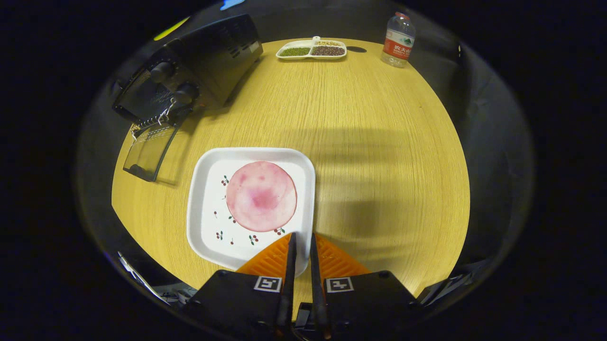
Prompt: how far away is the table located at (370, 142) from the food located at (261, 195)
Use metres. Tell me briefly.
Response: About 0.147 meters, straight-line.

Prompt: Where along the depth axis is the surface at (354, 277), counting from the camera (metres)? Tell me briefly.
Response: Roughly 0.070 meters.

Prompt: What is the depth value of the table located at (370, 142) (metres)? Tell me briefly.
Response: Somewhere near 0.175 meters.

Prompt: What's the camera depth reading for the food located at (261, 195) (metres)? Tell me briefly.
Response: About 0.167 meters.

Prompt: i need the depth for the white plate located at (204, 213)
Use metres. Tell me briefly.
Response: I'd estimate 0.172 meters.

Prompt: Is the surface at (401, 195) in excess of 0.1 meters from the lens?
Response: yes

Prompt: Estimate how far from the lens the surface at (317, 184) is. Use metres. Tell me briefly.
Response: 0.168 meters from the camera.

Prompt: Estimate depth: the surface at (402, 153). Use metres. Tell me briefly.
Response: Approximately 0.167 meters.

